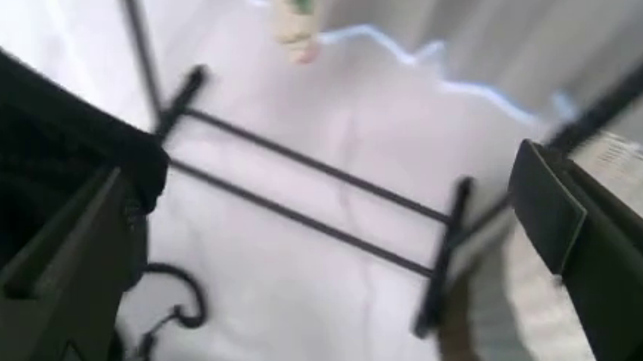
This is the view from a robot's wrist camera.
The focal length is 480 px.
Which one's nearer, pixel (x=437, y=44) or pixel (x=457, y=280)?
pixel (x=457, y=280)
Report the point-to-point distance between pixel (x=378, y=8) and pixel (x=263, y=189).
20.5 inches
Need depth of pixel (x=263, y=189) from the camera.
42.9 inches
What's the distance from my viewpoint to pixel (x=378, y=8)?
45.0 inches
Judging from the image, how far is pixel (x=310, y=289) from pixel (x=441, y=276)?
11.5 inches
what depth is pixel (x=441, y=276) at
41.6 inches
